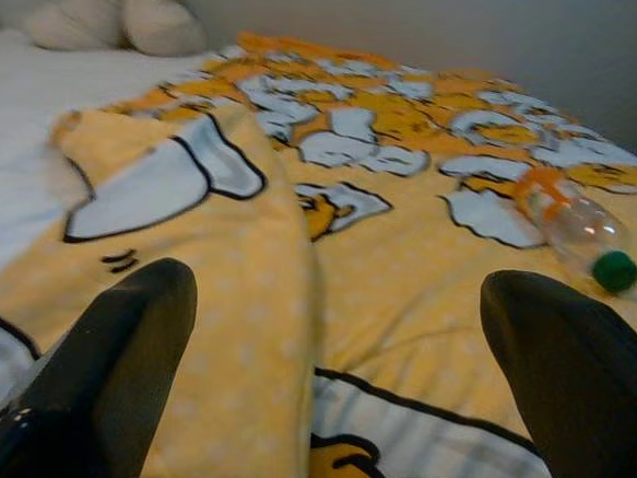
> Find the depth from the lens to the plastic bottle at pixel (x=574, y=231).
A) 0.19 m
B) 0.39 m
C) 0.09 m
B)
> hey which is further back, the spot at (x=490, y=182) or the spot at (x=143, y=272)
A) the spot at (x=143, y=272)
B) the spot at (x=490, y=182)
B)
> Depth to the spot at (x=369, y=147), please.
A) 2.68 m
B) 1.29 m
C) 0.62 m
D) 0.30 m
C)
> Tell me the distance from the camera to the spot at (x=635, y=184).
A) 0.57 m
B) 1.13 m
A)
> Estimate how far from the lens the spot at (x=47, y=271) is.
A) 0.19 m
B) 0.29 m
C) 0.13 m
B)
